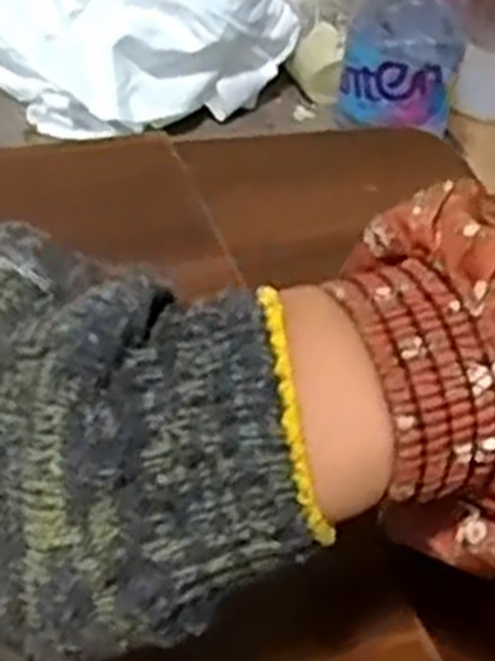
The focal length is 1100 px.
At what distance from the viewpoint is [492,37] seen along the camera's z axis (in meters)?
0.759

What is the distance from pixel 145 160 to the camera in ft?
1.492

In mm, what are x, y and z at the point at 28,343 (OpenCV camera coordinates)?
(-45, 3, 226)

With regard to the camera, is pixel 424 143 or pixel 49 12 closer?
pixel 424 143

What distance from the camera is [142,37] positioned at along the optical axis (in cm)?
68.1

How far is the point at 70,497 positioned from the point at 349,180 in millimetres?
314

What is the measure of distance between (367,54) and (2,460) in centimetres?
45.2

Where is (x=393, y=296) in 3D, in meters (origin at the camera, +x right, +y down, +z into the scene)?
(0.033, -0.008, 0.245)

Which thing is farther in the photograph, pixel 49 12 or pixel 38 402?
pixel 49 12

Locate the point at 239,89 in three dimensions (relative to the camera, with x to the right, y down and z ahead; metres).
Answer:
(-0.005, -0.159, 0.733)

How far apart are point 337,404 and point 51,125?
0.514 meters

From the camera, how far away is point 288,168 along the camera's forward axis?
50.9 centimetres

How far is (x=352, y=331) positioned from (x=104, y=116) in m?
0.475

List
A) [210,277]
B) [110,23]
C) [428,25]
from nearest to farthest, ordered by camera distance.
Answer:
1. [210,277]
2. [428,25]
3. [110,23]

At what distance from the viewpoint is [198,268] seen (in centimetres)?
43.6

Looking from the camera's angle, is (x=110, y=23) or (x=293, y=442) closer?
(x=293, y=442)

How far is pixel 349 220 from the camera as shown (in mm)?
494

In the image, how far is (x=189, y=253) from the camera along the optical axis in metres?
0.439

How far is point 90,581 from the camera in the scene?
0.222m

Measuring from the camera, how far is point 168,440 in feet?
0.735

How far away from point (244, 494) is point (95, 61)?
50.9 centimetres

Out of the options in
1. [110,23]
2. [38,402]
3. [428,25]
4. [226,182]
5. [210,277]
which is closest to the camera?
[38,402]

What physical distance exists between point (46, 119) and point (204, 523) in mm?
530
